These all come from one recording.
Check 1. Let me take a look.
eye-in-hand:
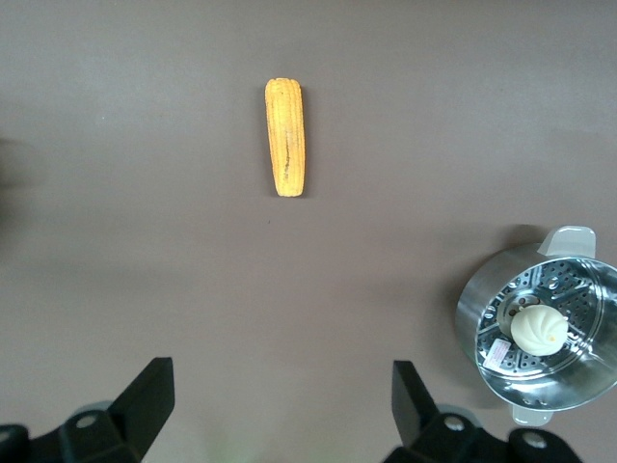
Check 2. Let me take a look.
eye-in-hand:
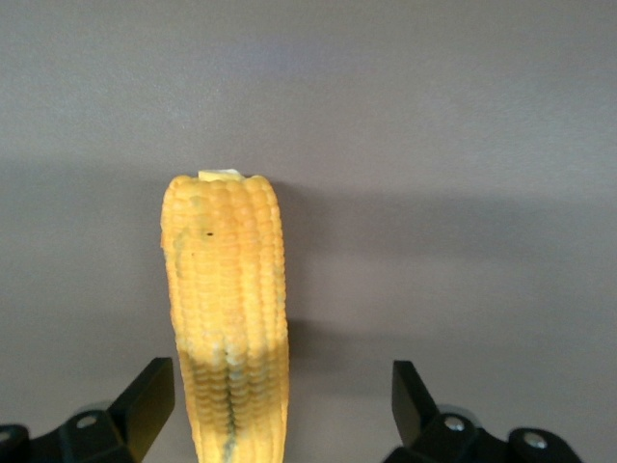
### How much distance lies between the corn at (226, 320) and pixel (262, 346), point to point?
~0.7 inches

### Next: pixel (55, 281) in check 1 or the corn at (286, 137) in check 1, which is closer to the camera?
the corn at (286, 137) in check 1

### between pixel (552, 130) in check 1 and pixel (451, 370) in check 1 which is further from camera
pixel (451, 370) in check 1

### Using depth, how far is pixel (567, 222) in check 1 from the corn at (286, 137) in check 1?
~17.2 inches

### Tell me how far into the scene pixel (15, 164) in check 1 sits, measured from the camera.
~21.1 inches

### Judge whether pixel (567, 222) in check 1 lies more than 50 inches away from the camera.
no

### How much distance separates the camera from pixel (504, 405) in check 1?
~24.7 inches

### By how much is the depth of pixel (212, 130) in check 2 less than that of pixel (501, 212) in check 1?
15.0 inches

